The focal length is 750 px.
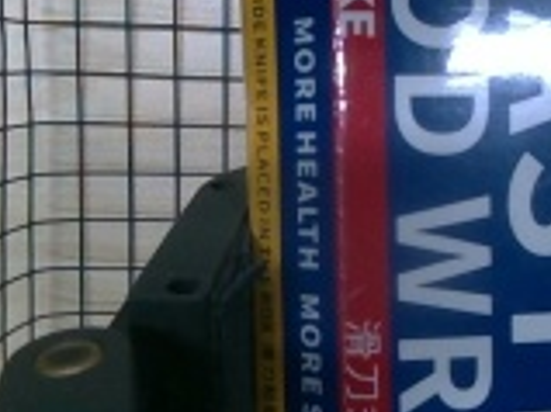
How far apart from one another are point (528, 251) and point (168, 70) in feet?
0.48

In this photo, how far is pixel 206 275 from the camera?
75 millimetres

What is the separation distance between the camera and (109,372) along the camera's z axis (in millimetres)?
68

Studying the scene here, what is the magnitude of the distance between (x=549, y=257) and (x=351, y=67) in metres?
0.03

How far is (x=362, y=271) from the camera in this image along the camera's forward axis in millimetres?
77

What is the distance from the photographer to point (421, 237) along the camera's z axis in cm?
7.6

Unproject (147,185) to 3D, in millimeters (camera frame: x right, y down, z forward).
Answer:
(-34, -6, 211)

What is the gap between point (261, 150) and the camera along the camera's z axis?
0.258 ft

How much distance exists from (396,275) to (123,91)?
14.5 centimetres

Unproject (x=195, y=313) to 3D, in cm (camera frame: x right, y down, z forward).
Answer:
(-0.7, 1.0, 7.2)

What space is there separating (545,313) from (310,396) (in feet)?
0.09

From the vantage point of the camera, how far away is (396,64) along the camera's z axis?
0.07m

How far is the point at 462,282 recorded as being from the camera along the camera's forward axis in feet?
0.25

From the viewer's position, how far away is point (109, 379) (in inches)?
2.65

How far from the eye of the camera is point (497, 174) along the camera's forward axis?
7.5cm

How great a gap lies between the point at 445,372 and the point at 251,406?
2.1 cm

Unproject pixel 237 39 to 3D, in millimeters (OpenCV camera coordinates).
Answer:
(-9, -44, 201)

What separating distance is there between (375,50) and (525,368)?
3.7cm
